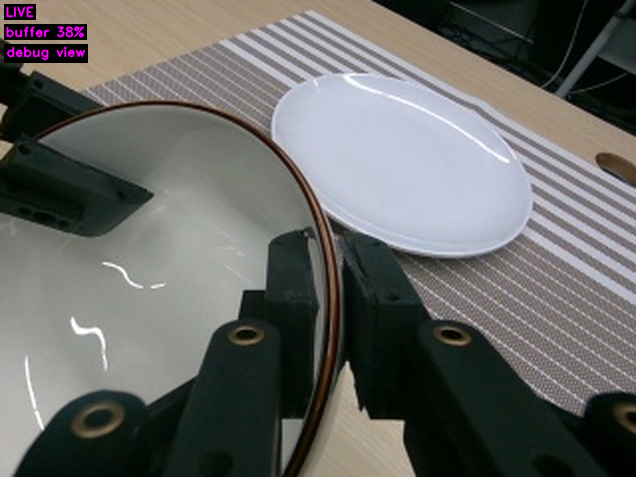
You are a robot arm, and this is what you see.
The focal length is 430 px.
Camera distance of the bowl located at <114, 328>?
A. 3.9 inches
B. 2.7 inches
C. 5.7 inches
C
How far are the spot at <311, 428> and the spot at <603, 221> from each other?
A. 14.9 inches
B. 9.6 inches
A
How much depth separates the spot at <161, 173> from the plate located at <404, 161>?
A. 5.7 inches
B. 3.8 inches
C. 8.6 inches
C
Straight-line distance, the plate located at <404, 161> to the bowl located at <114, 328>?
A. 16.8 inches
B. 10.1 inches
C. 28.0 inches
B
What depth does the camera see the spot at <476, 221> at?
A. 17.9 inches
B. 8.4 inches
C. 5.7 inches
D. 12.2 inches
D
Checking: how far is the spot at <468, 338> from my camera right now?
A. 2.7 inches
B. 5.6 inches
A
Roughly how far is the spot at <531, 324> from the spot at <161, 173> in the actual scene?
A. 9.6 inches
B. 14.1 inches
A
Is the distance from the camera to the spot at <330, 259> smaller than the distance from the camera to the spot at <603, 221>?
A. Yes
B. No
A
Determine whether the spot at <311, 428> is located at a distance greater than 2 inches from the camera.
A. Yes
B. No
A
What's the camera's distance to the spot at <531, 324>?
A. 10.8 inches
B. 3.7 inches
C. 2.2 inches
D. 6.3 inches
A
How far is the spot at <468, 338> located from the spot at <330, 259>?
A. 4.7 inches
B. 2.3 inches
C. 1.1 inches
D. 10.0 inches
C
